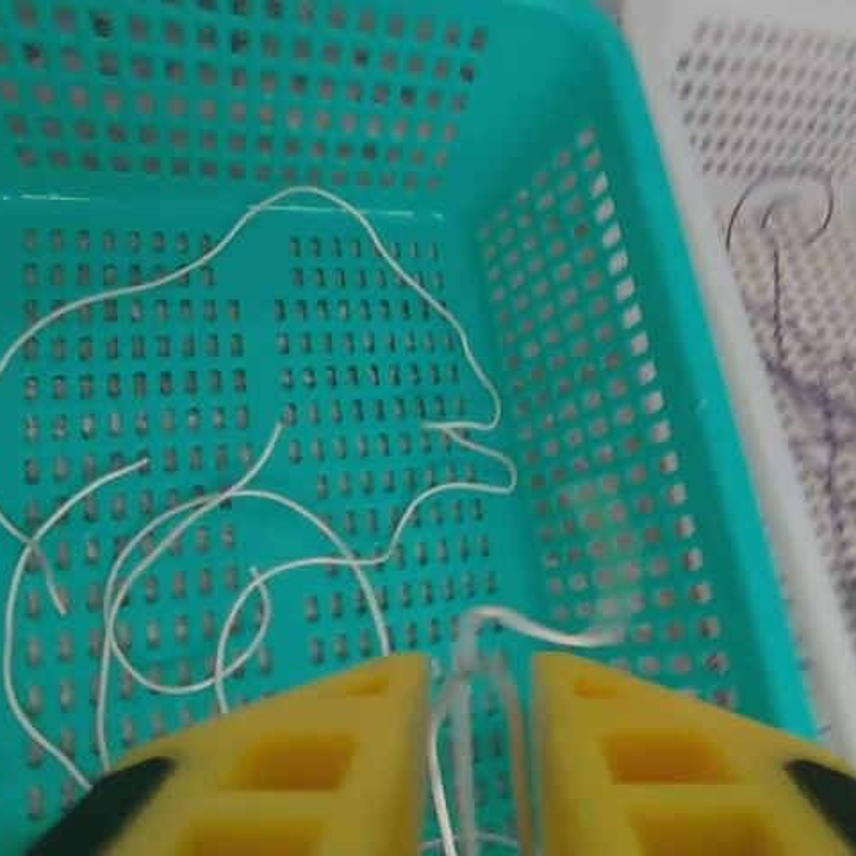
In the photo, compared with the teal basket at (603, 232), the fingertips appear lower.
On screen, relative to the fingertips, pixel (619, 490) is higher.
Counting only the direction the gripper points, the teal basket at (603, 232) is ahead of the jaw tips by 19.3 centimetres.
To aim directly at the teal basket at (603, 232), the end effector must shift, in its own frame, up.
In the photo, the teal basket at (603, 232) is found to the right of the gripper.
